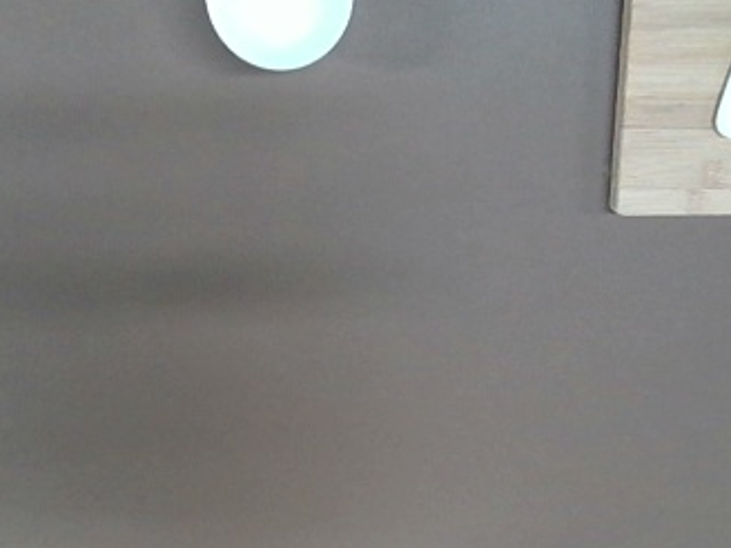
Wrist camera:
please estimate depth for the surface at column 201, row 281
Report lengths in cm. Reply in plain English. Approximately 56.3 centimeters.
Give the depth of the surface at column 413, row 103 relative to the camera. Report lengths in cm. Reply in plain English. I'd estimate 53.3 centimeters.
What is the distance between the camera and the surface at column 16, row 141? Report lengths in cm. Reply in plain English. Somewhere near 53.6 centimeters.
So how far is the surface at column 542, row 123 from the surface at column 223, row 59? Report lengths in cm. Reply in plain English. Straight line: 20.0 centimeters.
